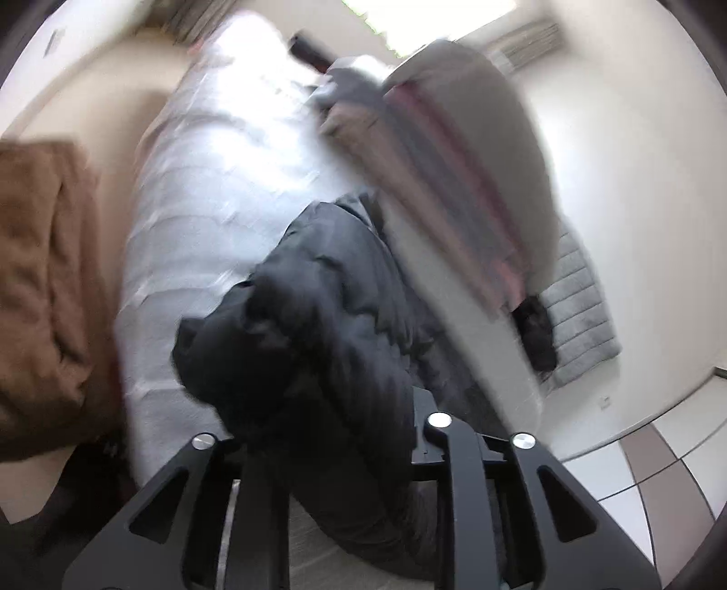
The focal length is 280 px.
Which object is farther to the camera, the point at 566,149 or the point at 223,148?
the point at 566,149

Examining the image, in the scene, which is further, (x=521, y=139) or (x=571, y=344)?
(x=571, y=344)

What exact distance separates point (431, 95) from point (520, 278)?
614mm

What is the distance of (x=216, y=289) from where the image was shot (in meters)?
0.20

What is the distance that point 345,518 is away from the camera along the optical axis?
0.06 metres

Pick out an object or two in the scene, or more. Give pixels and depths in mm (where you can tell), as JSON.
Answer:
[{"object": "brown blanket", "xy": [41, 272]}, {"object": "grey ribbed mat", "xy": [577, 309], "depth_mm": 1454}, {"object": "tiled floor", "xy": [658, 476]}, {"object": "white quilted mattress", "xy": [218, 181], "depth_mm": 241}, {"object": "black puffy jacket", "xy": [317, 295], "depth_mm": 71}]

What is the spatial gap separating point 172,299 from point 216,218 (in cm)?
8.7

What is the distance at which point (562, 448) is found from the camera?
5.027 ft

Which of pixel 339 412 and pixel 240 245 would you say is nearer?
pixel 339 412

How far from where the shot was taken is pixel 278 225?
0.29 m

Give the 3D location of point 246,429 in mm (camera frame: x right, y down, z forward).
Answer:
(-28, 33, 62)

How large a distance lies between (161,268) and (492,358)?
2.395ft

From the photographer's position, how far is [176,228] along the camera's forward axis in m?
0.20

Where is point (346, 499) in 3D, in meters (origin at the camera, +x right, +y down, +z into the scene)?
(-0.004, 0.055, 0.062)

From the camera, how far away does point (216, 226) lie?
0.22m

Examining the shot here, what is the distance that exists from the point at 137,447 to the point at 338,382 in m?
0.19

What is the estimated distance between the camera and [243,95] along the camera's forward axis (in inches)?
14.22

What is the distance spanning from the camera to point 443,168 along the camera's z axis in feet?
1.92
